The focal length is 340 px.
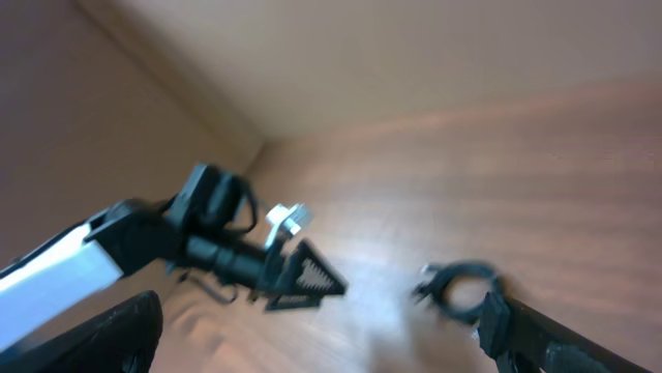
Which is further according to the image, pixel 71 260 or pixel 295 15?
pixel 295 15

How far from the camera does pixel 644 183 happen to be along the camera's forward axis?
43.0cm

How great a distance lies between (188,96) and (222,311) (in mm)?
632

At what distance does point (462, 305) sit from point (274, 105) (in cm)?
75.6

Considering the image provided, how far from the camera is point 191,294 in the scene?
0.888m

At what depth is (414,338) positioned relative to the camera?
485mm

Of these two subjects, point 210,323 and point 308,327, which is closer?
point 308,327

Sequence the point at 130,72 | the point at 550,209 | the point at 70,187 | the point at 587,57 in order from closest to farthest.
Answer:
the point at 550,209 < the point at 587,57 < the point at 70,187 < the point at 130,72

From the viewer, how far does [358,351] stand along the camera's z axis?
52.4cm

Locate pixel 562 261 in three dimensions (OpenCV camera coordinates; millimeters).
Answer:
(305, 98, 432)

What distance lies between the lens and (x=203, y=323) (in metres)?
0.789

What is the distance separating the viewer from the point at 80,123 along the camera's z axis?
0.836 m

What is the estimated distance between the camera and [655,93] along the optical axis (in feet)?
1.609

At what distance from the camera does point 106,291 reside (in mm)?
859

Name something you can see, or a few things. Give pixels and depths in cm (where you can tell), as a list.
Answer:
- plain beige backdrop [361,52]: 70.9 cm
- wooden tabletop [538,155]: 54.1 cm
- cables [467,290]

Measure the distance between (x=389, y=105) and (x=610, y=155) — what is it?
1.460 feet

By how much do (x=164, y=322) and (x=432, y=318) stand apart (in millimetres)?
730

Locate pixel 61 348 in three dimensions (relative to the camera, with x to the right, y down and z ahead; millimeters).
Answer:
(-49, 30, 62)
